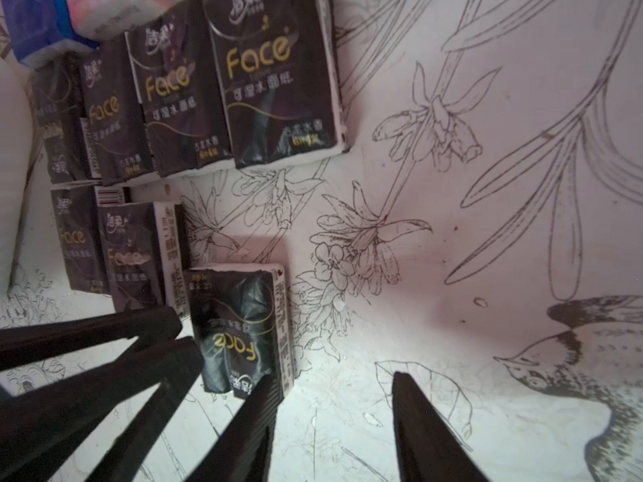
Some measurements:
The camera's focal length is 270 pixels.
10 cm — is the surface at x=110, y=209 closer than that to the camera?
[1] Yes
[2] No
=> [2] No
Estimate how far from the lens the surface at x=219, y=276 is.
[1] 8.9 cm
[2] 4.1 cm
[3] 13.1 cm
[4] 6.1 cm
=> [3] 13.1 cm
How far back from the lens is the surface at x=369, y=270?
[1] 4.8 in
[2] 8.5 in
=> [1] 4.8 in
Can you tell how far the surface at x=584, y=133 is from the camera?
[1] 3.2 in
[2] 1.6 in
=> [1] 3.2 in
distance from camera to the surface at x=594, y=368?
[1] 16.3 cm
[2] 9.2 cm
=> [2] 9.2 cm
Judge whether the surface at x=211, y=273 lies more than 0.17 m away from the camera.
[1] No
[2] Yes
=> [1] No
